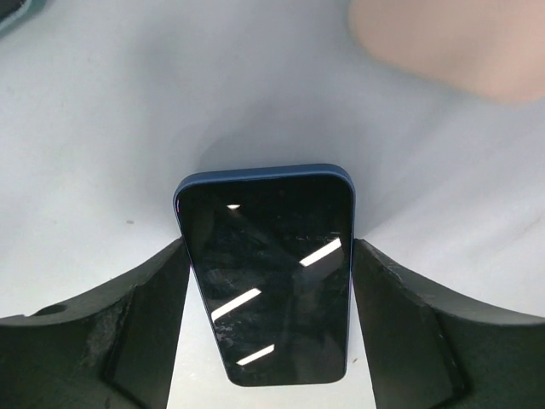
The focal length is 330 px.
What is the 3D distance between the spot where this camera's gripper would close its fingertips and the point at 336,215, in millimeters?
33

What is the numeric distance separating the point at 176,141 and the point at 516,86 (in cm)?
12.6

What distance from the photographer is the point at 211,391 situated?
22.1cm

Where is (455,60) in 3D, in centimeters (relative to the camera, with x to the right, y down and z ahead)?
(6.1, -5.0, 11.1)

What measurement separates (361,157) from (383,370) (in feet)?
0.257

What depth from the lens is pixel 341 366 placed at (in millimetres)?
187

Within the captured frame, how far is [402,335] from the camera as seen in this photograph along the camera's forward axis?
0.090 meters

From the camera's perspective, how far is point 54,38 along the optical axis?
0.113 m

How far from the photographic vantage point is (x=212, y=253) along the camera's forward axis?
5.80 inches

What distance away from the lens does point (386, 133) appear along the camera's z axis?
130mm

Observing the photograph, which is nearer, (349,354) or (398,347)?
(398,347)

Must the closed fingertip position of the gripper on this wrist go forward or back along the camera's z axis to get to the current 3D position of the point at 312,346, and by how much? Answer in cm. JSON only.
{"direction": "forward", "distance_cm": 2.9}

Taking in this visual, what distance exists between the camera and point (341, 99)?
0.124 meters

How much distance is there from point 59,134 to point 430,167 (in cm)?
15.1

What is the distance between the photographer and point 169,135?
5.16 inches

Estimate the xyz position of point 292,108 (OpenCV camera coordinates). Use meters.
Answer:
(0.006, -0.037, 0.126)

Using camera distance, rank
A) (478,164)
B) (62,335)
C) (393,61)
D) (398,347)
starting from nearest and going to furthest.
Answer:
(62,335), (398,347), (393,61), (478,164)

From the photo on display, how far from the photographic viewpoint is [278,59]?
0.117 meters

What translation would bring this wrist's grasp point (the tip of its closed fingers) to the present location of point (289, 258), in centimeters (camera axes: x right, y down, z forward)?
(0.8, 0.5, -0.1)

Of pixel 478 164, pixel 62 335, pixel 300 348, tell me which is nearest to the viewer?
pixel 62 335

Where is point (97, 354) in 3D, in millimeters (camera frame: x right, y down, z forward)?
(-37, 30, 68)

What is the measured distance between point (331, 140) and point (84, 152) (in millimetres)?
100

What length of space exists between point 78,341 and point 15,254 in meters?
0.135

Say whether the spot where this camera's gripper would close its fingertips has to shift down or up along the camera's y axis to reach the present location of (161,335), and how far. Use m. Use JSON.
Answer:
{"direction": "down", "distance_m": 0.023}

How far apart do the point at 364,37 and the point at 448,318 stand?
0.089 meters

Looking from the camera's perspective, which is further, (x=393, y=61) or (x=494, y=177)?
(x=494, y=177)

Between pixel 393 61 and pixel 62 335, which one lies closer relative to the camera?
pixel 62 335
